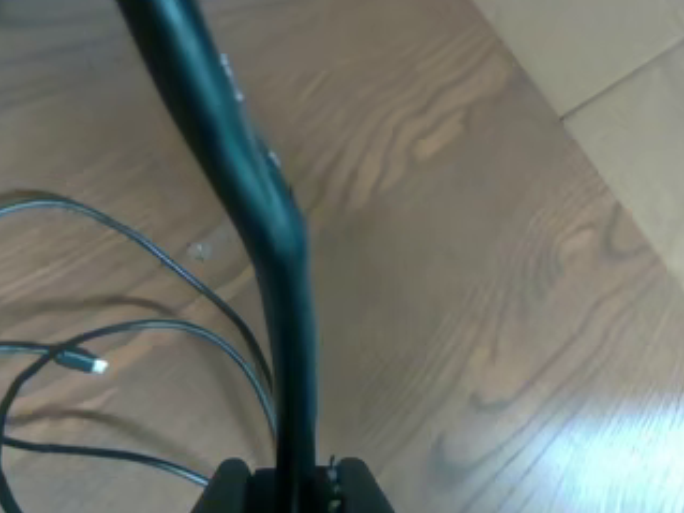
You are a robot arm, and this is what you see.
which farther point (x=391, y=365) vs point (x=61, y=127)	point (x=391, y=365)
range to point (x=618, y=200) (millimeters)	873
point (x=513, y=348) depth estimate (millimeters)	652
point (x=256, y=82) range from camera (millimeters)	590
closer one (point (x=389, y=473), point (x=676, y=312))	point (x=389, y=473)
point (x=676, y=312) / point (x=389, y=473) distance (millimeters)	500
